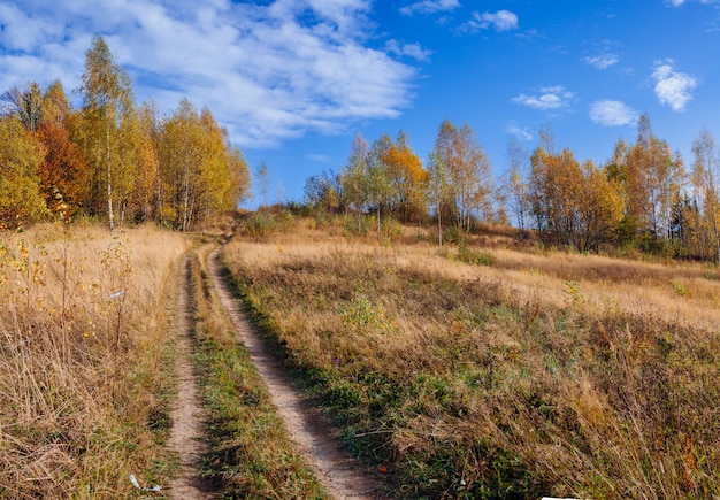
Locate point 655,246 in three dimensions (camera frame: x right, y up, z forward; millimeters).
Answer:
(30396, 356, 40438)

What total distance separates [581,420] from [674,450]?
33.5 inches

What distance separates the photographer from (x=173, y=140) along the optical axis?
36719 mm

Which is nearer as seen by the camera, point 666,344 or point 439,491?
point 439,491

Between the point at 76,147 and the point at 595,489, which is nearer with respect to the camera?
the point at 595,489

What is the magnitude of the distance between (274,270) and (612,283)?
51.1 ft

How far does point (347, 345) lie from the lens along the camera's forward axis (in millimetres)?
8148

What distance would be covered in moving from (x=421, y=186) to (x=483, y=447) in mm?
44775

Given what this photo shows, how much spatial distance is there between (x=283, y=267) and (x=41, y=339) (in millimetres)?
11044

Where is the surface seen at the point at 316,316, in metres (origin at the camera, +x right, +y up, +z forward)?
(-1.12, -1.73, 10.16)

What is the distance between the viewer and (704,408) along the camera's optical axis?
16.0 feet

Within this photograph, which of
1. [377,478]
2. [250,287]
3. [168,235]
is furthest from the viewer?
[168,235]

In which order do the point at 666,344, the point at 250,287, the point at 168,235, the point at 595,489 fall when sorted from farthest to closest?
the point at 168,235 → the point at 250,287 → the point at 666,344 → the point at 595,489

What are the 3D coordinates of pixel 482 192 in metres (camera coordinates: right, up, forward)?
(14.41, 6.76, 46.16)

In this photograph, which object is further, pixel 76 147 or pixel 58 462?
pixel 76 147

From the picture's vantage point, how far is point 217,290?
15.2 meters

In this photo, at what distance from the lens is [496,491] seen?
3.97 m

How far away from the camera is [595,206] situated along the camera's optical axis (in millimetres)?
39781

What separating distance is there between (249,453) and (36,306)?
4795mm

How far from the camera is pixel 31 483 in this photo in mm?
3672

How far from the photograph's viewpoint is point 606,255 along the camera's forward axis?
33031mm

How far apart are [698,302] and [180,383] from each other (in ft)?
56.9

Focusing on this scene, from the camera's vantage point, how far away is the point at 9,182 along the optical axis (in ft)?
81.1
